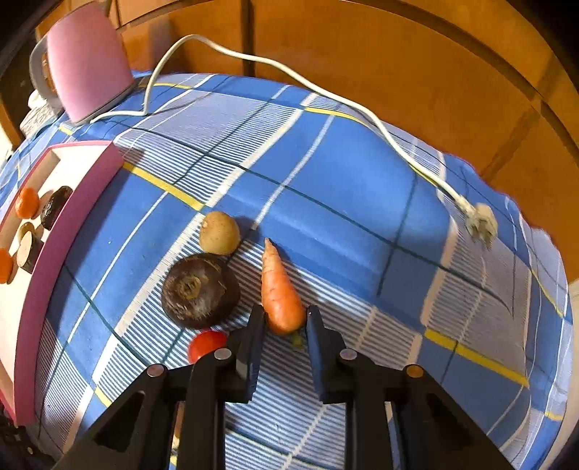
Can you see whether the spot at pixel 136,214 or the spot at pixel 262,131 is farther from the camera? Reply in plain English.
As for the spot at pixel 136,214 and the spot at pixel 262,131, the farther away is the spot at pixel 262,131.
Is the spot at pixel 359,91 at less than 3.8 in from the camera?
No
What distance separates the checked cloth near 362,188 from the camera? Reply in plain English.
The z-distance from the camera to the checked cloth near 362,188 is 6.3 in.
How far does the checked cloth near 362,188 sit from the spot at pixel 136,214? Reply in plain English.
Taking depth into account, the spot at pixel 136,214 and the checked cloth near 362,188 are 7.0 in apart.
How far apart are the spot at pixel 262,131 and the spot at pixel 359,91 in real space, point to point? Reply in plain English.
Going straight from the spot at pixel 262,131 to the spot at pixel 359,91 covers 6.0 in.
